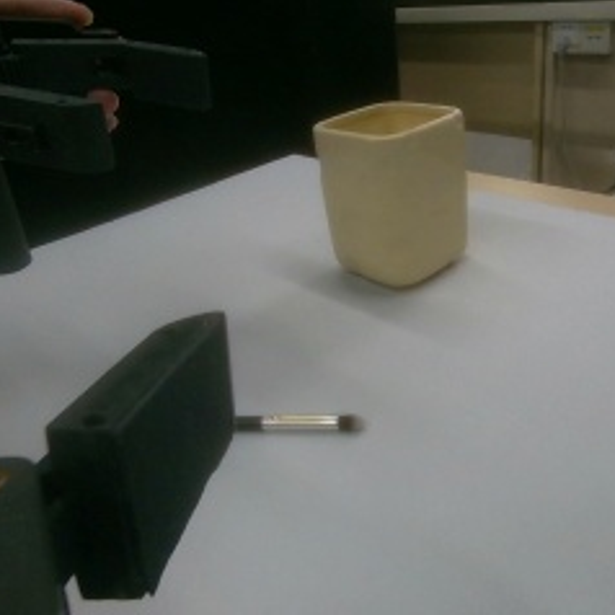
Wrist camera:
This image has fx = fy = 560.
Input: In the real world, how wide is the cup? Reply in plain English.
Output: The cup has a width of 9.9 cm.
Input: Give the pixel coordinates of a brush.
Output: (298, 422)
